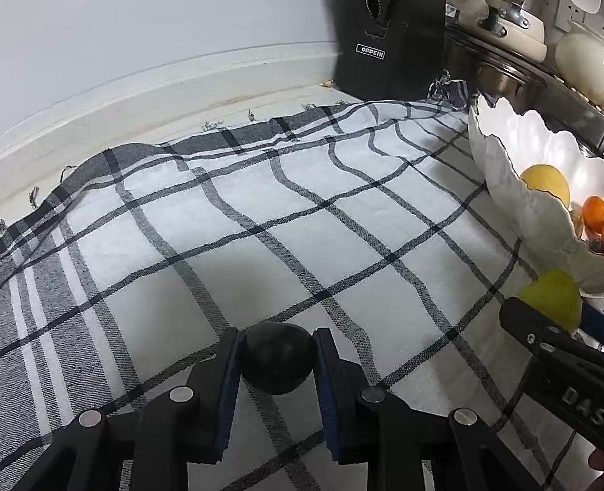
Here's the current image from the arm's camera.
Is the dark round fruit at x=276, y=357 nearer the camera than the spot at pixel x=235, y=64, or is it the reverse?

dark round fruit at x=276, y=357

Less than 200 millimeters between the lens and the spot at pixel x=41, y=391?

yes

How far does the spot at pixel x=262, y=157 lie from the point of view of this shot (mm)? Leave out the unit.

242

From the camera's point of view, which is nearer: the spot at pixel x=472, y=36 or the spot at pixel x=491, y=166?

spot at pixel x=491, y=166

